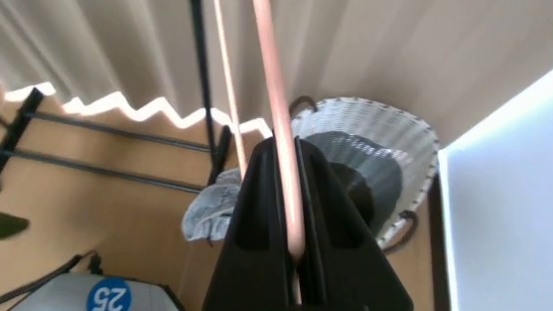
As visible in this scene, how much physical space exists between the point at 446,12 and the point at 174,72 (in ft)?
2.437

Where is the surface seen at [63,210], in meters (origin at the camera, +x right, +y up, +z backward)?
(-0.672, -0.172, -0.974)

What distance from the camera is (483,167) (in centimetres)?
90.4

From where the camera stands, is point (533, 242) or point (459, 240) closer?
point (533, 242)

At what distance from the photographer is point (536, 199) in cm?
76.8

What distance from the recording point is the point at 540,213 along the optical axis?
757mm

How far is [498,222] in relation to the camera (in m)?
0.867

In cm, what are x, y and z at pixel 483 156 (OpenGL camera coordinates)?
(56.9, -0.3, -90.8)

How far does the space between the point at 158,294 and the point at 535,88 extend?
0.980 metres

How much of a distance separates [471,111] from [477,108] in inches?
0.97

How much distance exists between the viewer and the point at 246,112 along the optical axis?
112.7 cm

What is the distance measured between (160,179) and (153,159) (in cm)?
7.6

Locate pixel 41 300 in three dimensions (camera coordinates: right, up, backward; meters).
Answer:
(-0.498, -0.307, -0.646)

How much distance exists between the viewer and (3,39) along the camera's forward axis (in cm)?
83.7

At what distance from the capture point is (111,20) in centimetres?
75.4

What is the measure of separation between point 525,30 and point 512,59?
6.6 centimetres

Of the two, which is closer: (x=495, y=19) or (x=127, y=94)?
(x=495, y=19)

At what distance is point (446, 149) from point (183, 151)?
0.884m

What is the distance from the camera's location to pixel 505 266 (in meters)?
0.846

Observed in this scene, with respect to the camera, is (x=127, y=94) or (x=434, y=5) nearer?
(x=434, y=5)

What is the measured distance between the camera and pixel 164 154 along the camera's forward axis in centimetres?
108.8
